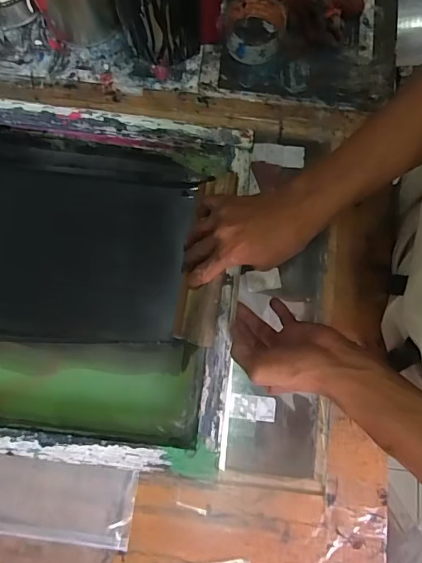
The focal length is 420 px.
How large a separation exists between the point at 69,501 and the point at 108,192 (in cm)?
35.8

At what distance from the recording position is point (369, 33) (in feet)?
1.845

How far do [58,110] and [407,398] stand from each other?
0.489 m

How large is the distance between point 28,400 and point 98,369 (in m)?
0.086

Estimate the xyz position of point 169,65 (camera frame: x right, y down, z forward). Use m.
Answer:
(-0.057, -0.300, 0.551)

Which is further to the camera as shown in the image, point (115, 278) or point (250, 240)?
point (115, 278)

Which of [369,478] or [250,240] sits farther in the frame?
[369,478]

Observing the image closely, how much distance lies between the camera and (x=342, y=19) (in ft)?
1.817

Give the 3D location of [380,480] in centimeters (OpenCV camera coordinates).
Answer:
(19.3, 22.0, 51.1)

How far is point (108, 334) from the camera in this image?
1.706 ft

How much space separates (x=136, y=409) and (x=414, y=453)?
29.8 cm

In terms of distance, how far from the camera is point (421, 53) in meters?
0.607

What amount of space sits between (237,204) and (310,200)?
7.4 cm

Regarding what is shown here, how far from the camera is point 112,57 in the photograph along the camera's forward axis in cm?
55.1

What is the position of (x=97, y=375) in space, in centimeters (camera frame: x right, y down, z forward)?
(-13.4, 10.5, 52.0)

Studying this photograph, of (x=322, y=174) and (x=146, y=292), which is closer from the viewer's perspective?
(x=322, y=174)

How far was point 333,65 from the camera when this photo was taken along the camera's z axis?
0.559 metres

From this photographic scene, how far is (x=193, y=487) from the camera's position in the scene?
1.691 feet

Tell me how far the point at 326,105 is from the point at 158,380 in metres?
0.419

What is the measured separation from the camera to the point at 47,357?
1.692 feet

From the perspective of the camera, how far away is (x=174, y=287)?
1.728ft
